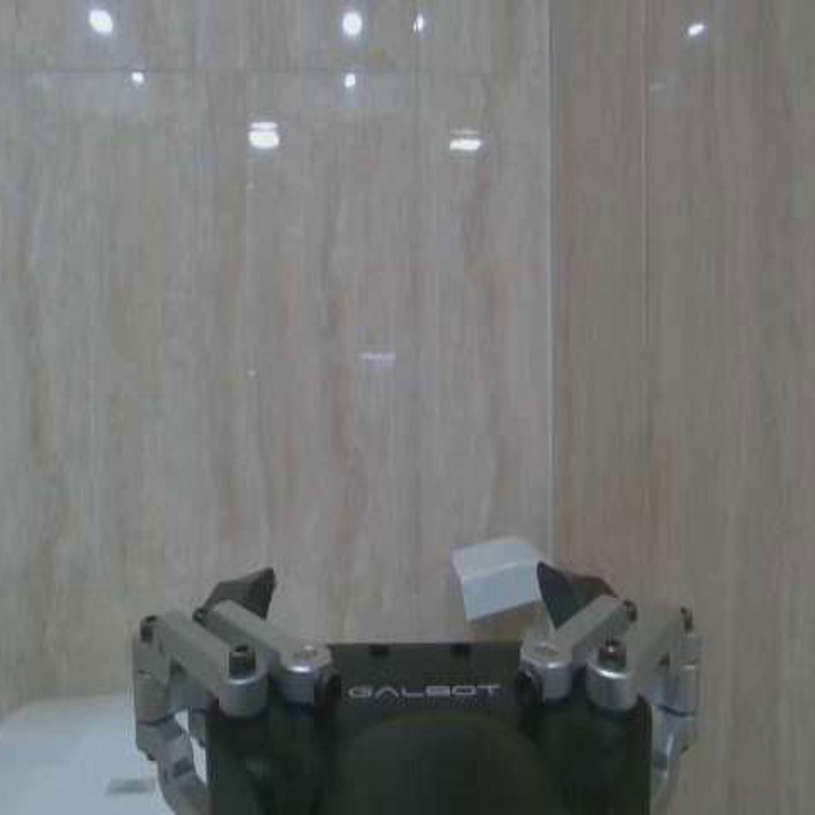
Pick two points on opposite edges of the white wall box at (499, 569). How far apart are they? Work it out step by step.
True size ≈ 8.3 cm
Edge pixels: (493, 540), (509, 610)
Size in pixels = √((509 − 493)² + (610 − 540)²) = 72 px
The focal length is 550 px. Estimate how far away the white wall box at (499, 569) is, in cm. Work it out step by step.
Depth = focal length × true size ÷ size in pixels = 550 × 8.3 ÷ 72 = 63.4 cm
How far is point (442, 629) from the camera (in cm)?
76.9
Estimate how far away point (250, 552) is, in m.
0.75
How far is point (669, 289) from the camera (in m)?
0.49
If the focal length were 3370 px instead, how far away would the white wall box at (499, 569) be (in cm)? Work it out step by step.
Depth = focal length × true size ÷ size in pixels = 3370 × 8.3 ÷ 72 = 388.5 cm
